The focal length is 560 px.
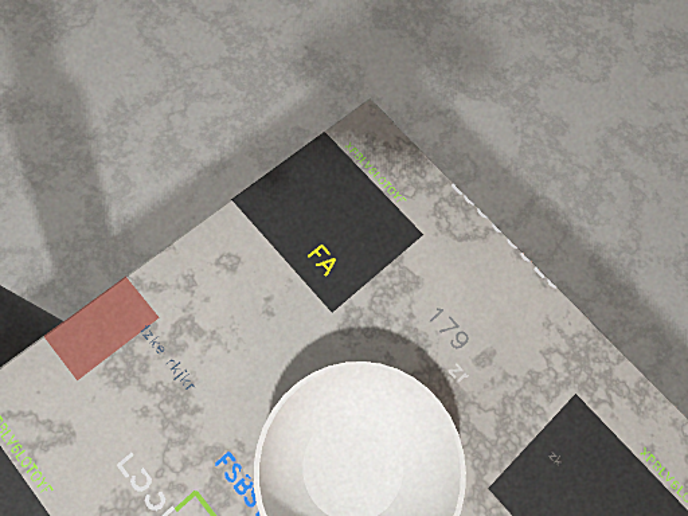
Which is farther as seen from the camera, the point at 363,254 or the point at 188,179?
the point at 188,179

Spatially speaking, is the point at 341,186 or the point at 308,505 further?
the point at 341,186

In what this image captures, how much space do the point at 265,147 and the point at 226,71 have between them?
0.728 feet

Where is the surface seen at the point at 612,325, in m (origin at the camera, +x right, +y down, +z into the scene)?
(0.589, 0.149, 1.239)

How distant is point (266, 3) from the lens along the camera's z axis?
56.04 inches

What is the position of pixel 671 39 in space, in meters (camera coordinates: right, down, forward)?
(0.878, -0.586, 1.515)

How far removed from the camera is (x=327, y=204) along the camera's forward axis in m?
0.413

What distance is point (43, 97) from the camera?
1281 mm

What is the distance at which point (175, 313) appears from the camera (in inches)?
14.85

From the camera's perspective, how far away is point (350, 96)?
4.464 ft

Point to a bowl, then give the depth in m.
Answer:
(359,448), 0.358 m

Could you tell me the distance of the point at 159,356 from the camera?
0.367 metres

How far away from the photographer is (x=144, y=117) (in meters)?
1.289

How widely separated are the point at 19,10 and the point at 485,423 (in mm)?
1482

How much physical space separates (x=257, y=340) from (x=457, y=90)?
117.2cm

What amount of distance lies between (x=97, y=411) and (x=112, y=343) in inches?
1.70

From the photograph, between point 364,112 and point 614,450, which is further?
point 364,112

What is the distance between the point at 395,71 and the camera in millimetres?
1396
